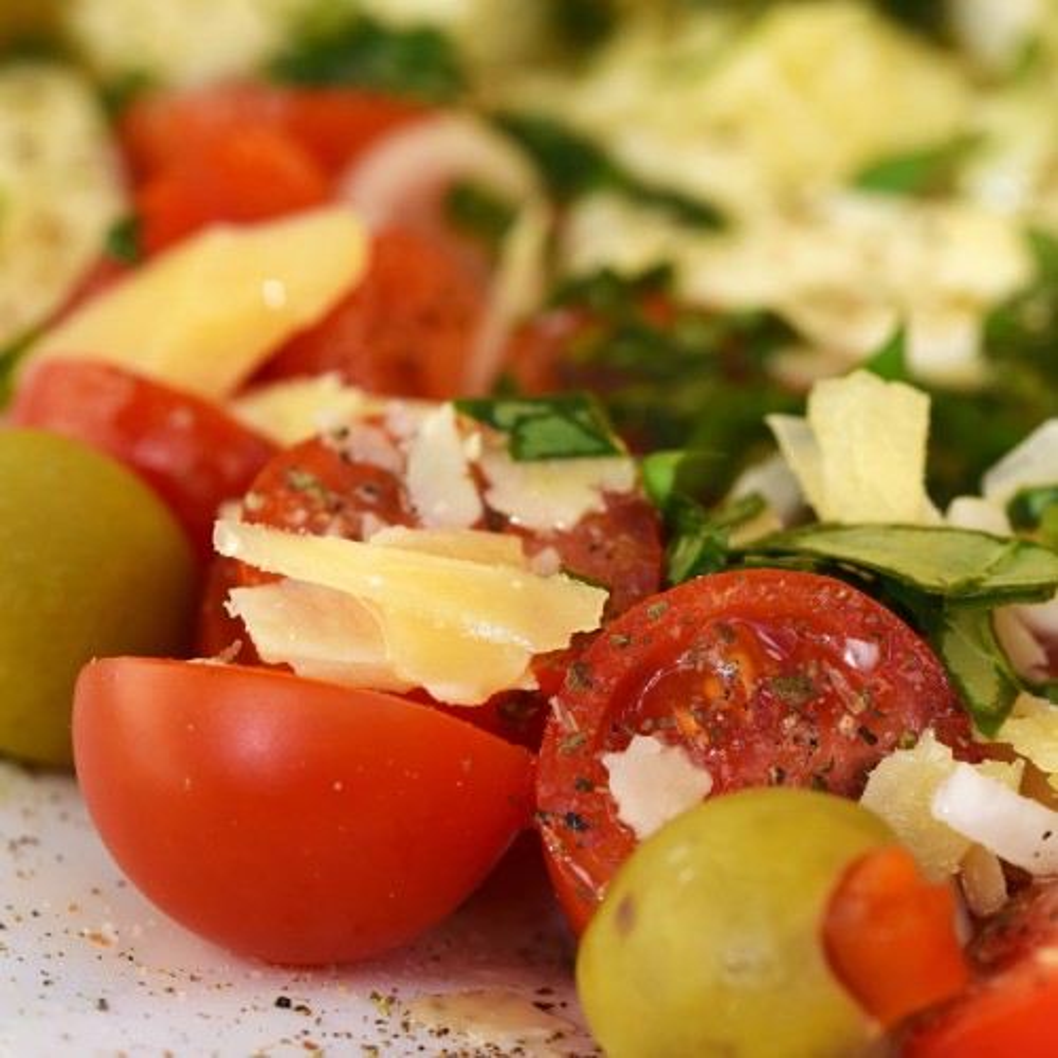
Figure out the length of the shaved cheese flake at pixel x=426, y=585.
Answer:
0.027 metres, roughly.
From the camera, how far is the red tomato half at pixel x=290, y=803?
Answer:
About 0.164 metres from the camera.
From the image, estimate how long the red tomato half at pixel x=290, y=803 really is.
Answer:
Estimated 0.029 metres.
